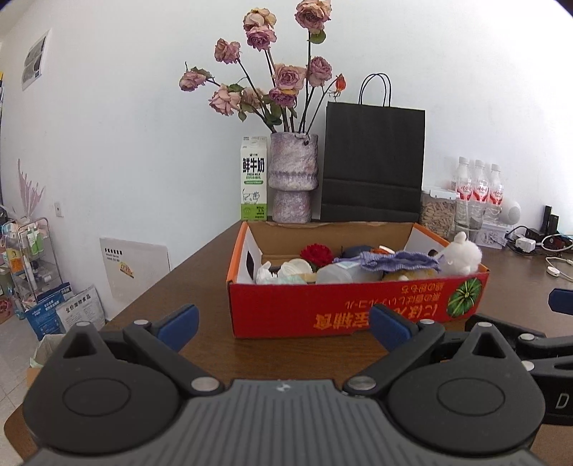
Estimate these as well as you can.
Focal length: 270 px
The depth of the point at (x=185, y=298) exceeds that of the point at (x=417, y=260) by 82 mm.
The point at (x=142, y=81) sits deeper in the scene than the point at (x=433, y=196), by 177 mm.
The distance between the camera and the point at (x=275, y=266) comes out to 452 mm.
In camera coordinates, the point at (x=338, y=353) has a depth of 257 mm.
The straight-line distance between the point at (x=224, y=66) and the point at (x=338, y=353) is 839 mm.
From the viewpoint of this photo, the point at (x=224, y=66) is 704 mm away.
